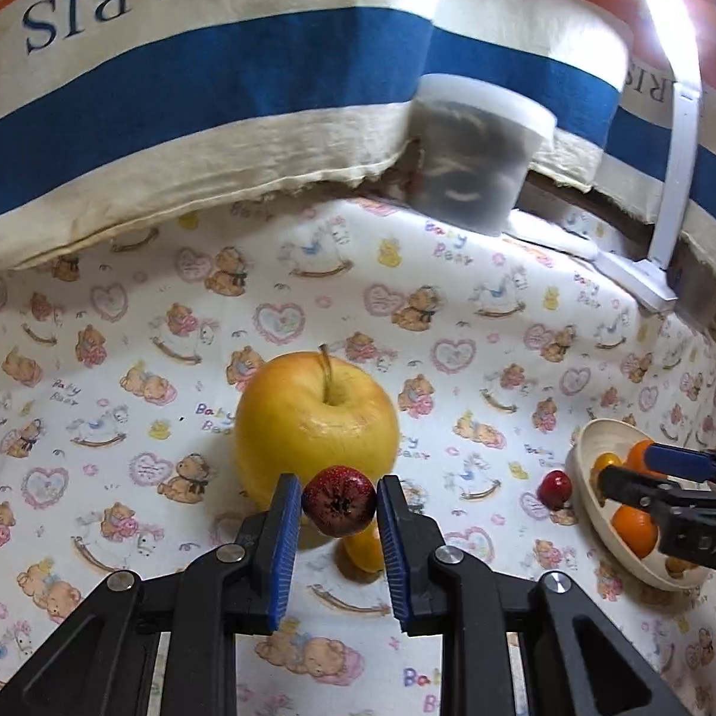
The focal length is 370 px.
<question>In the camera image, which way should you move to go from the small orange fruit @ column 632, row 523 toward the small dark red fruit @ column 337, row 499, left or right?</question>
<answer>left</answer>
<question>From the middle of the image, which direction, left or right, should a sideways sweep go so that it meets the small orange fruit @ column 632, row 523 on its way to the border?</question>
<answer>right</answer>
